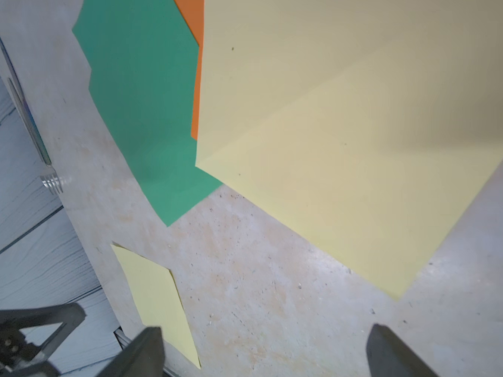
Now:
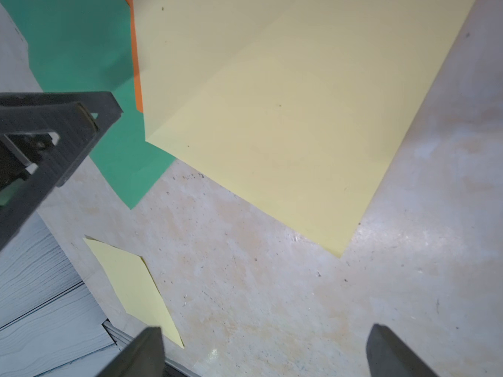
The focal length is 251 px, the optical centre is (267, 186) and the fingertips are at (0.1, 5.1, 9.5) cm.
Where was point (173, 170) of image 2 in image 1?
[220, 190]
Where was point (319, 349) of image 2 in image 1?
out of view
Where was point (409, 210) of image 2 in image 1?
[493, 255]
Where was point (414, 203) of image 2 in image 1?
[500, 249]
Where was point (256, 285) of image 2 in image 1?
[296, 313]
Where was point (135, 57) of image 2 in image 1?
[198, 83]
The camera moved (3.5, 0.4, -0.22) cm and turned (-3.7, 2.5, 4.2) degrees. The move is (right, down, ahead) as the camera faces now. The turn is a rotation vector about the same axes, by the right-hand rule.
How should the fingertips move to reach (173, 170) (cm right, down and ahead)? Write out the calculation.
Match in image 1: (220, 190)
Lens distortion: small
With the camera's turn undone = (220, 190) rotated by (3.7, -2.5, -4.2) degrees = (208, 178)
Shift in x = 208 − 173 = 35 px
Pixels from centre = 208 − 267 = -59 px
Depth = (focal length × move right − pixels from centre × move ahead) / shift = (251 × 3.5 − (-59) × (-0.22)) / 35 = (878.5 − 12.98) / 35 = 865.52 / 35 = 24.7 cm
Right of the camera = (x − centre x) × depth / focal length = (173 − 267) × 24.7 / 251 = -9.3 cm
Down from the camera = (y − centre y) × depth / focal length = (170 − 186) × 24.7 / 251 = -1.6 cm
From the fingertips = (right, down, depth) − fingertips = (-9.3, -1.6, 24.7) − (0.1, 5.1, 9.5) = (-9.4, -6.7, 15.2) cm
Would the fingertips close on that exact spot? no
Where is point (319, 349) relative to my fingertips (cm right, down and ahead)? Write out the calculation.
Match in image 1: out of view, so can't triangulate
Depth by eye ≈ 23.9 cm
Right of the camera ≈ 4.9 cm
Down from the camera ≈ 14.5 cm
From the fingertips = (right, down, depth) − fingertips = (4.9, 14.5, 23.9) − (0.1, 5.1, 9.5) = (4.8, 9.4, 14.4) cm
Would the fingertips close on that exact spot? no
